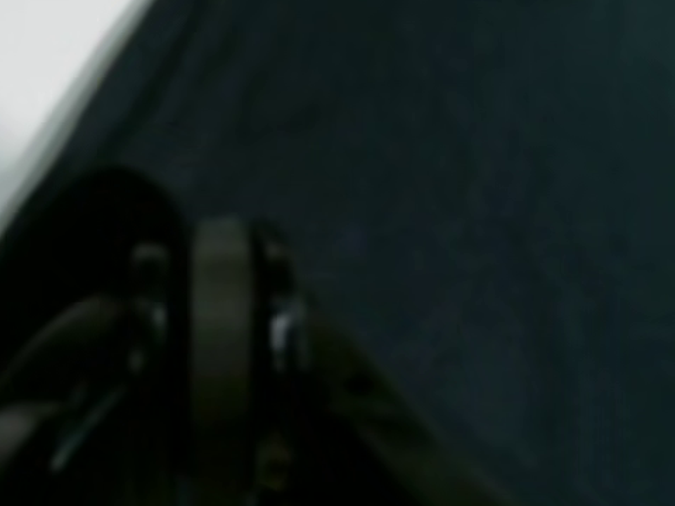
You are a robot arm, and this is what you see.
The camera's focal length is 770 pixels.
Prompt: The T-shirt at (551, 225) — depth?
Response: It's roughly 0.256 meters from the lens.

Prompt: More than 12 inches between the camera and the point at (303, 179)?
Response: Nope

